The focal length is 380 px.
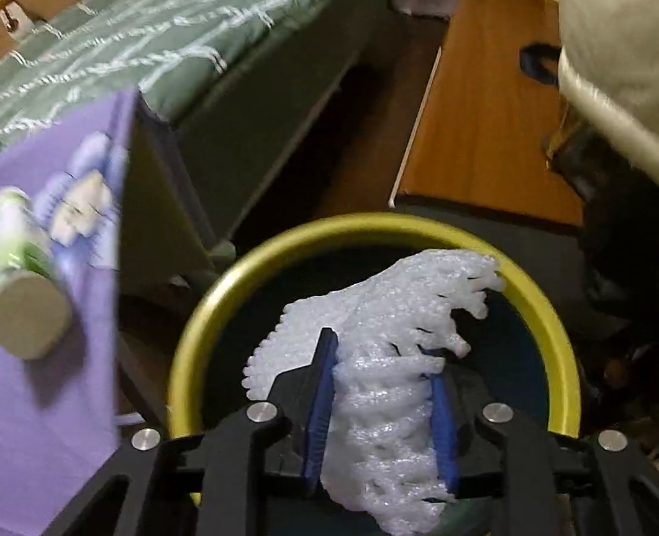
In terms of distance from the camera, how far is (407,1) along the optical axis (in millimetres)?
2084

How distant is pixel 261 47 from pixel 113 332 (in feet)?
2.944

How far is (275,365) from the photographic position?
0.156m

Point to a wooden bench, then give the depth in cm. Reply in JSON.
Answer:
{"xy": [481, 120], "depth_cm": 50.8}

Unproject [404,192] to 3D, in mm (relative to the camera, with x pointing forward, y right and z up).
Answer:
(444, 89, 90)

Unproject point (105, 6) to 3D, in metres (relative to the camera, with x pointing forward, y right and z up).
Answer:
(1.630, -1.445, 1.539)

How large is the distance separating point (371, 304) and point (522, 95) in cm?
60.1

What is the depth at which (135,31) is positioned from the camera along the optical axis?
1078 millimetres

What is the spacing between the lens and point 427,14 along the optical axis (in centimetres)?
212.1

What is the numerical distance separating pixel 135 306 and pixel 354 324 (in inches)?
42.97

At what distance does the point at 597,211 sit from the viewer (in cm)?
25.4

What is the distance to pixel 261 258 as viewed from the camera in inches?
9.78

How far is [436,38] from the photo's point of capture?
197.9 cm

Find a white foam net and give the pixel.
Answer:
[388, 331]

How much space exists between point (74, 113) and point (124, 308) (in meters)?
0.880

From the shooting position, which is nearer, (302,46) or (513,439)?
(513,439)

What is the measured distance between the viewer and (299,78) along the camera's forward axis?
1026 mm

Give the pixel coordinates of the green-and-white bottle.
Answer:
(17, 275)

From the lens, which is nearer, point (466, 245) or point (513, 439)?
point (513, 439)

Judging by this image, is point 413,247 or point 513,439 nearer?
point 513,439
